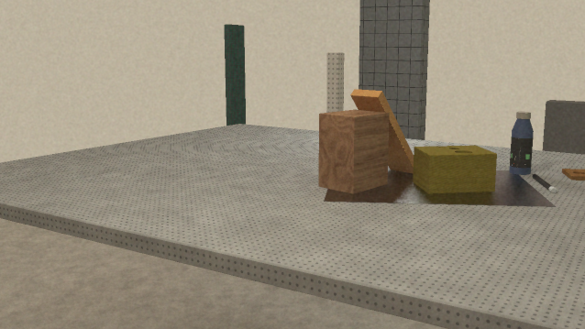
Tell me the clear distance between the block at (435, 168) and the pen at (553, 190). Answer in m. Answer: 0.10 metres
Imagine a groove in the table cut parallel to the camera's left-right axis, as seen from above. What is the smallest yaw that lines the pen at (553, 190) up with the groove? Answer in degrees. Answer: 82°
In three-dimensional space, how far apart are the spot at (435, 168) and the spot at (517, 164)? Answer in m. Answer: 0.27 metres
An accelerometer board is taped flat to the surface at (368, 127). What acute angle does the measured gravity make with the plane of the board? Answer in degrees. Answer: 0°
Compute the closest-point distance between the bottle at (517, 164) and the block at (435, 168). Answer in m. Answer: 0.12 metres
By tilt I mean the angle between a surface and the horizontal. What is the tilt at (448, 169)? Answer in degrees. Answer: 90°
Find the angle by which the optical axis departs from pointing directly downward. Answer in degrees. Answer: 79°
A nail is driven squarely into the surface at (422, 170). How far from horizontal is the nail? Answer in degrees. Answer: 0°
